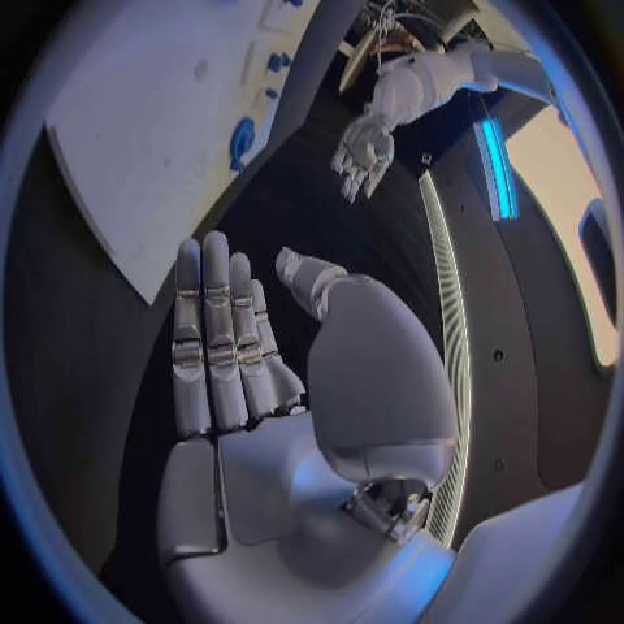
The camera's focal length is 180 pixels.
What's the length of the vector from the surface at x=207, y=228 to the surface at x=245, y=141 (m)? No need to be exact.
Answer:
~0.15 metres.
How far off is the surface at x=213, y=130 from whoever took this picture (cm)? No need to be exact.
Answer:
~16 centimetres.
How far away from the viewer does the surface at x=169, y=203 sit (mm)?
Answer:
~154 millimetres.
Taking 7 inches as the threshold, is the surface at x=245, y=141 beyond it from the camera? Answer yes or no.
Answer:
Yes.
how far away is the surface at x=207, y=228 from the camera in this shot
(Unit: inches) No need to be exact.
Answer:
~12 inches.
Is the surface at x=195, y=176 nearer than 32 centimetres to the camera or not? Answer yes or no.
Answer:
Yes.
